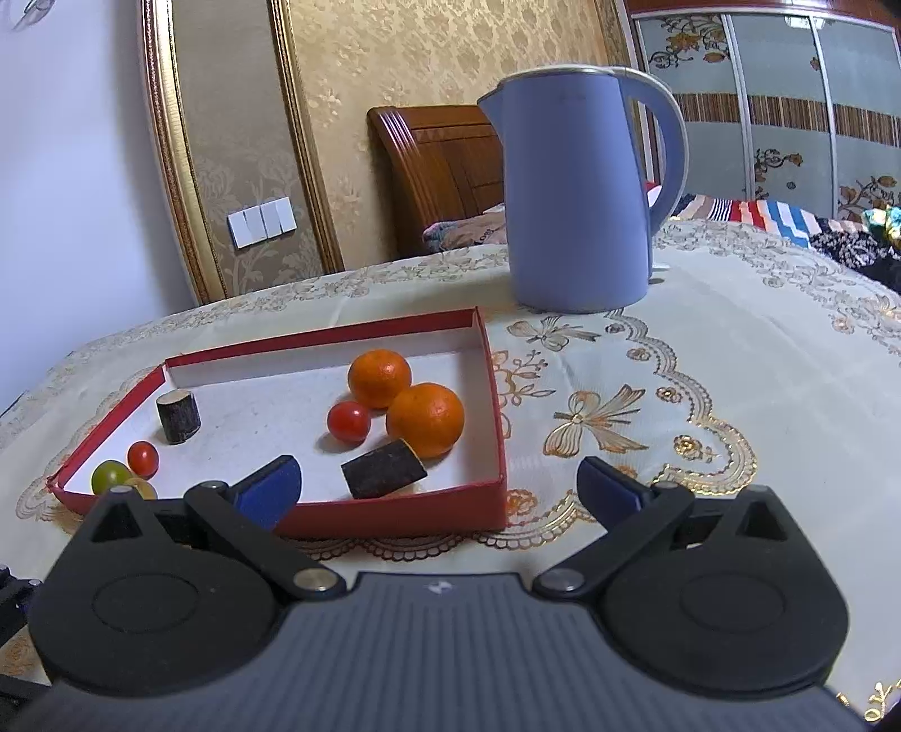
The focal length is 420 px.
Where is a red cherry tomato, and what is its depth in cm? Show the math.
Position in the image: (348, 420)
Edge pixels: (327, 417), (370, 426)
Span in the image = sqrt((370 - 327)^2 + (426 - 417)^2) = 44 px
Real span ≈ 2.7 cm
Distance from the camera = focal length * real span / span in the image = 420 * 2.7 / 44 = 25.8 cm
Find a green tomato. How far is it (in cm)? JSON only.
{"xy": [111, 473], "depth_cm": 21.1}
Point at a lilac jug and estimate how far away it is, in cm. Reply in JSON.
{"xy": [583, 224], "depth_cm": 34.4}
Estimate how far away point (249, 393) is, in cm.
33.6
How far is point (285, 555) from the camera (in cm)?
6.2
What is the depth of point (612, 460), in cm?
20.3
